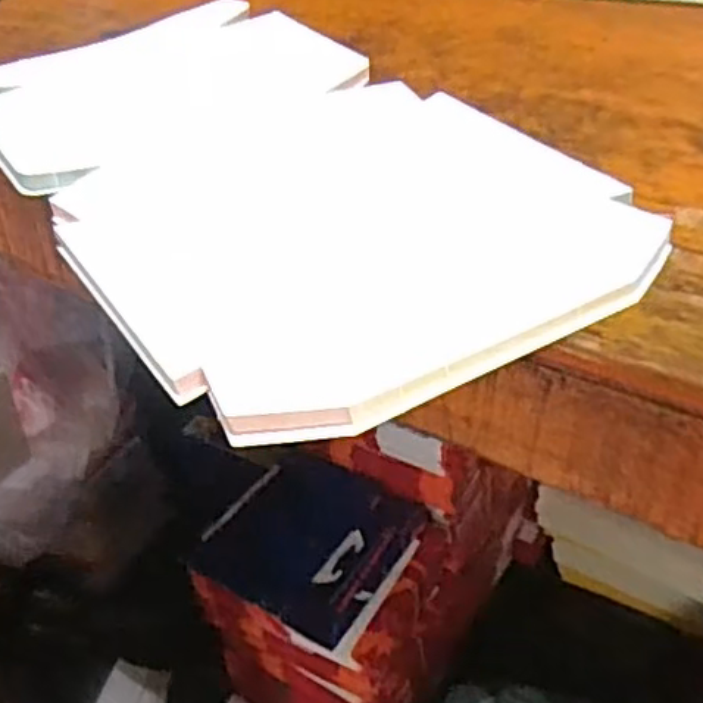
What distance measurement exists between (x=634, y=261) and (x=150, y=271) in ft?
0.53

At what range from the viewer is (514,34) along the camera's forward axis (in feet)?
1.58

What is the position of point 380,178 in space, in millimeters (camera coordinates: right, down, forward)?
(8, -68, 362)

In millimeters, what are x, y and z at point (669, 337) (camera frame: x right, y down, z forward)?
(93, -3, 287)

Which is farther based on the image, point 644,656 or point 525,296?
point 644,656

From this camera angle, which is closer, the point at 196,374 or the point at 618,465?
the point at 196,374

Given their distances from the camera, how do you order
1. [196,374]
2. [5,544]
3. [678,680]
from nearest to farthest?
[196,374] < [5,544] < [678,680]

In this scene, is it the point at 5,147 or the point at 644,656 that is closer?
the point at 5,147

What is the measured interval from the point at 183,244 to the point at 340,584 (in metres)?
0.51

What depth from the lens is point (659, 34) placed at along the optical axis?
47.2 cm

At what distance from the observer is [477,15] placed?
50.9cm

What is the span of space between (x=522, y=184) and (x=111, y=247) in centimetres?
15.5

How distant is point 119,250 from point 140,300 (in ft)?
0.13

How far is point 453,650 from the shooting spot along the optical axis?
94.8 centimetres

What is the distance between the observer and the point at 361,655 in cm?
73.1

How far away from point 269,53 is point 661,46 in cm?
18.7

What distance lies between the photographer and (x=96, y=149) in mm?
389

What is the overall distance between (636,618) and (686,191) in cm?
79.5

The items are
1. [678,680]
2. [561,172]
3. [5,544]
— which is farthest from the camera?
[678,680]

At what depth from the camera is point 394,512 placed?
83.4 centimetres

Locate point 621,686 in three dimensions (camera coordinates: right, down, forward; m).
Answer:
(0.292, 0.376, 1.033)

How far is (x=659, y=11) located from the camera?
498 mm

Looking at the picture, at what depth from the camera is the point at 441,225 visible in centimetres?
33.5
